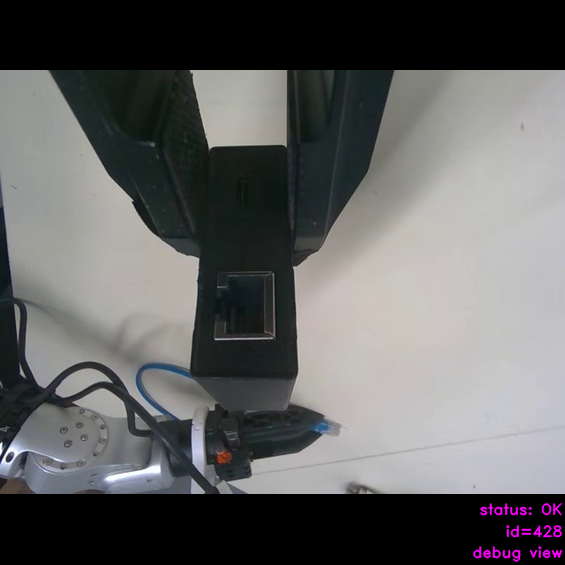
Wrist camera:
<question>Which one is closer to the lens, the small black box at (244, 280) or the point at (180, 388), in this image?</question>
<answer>small black box at (244, 280)</answer>
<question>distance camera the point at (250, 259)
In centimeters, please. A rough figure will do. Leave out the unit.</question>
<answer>8</answer>
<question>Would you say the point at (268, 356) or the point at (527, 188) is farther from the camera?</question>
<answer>point at (527, 188)</answer>
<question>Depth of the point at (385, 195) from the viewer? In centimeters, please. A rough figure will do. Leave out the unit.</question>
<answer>16</answer>
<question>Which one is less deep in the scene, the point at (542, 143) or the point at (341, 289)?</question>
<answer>point at (542, 143)</answer>
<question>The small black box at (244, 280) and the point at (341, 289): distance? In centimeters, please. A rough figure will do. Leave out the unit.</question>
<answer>13</answer>
